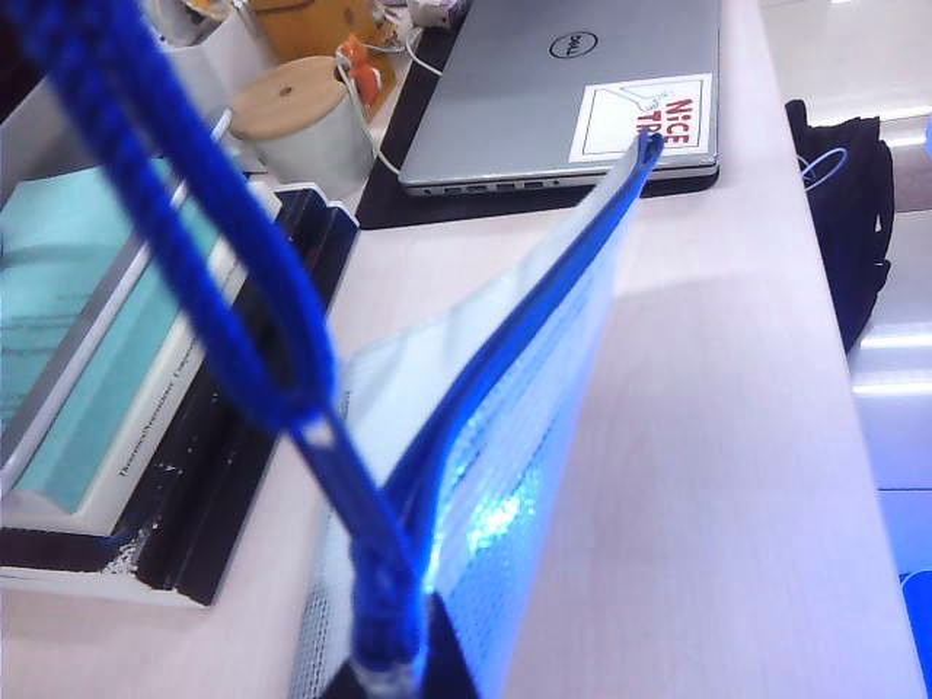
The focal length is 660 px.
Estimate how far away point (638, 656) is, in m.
0.278
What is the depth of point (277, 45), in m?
0.563
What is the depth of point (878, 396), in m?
0.919
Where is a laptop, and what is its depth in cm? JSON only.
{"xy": [561, 86], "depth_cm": 51.3}
